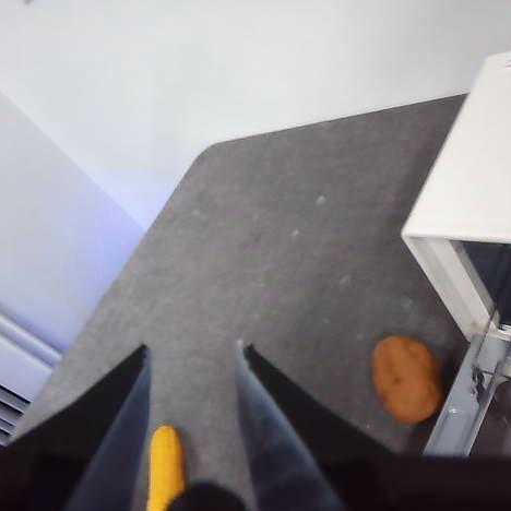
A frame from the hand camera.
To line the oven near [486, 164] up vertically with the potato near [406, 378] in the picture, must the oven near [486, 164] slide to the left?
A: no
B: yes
B: yes
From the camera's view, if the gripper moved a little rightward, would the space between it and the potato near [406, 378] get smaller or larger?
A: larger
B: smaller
B: smaller
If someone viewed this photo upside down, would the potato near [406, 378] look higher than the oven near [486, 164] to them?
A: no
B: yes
B: yes
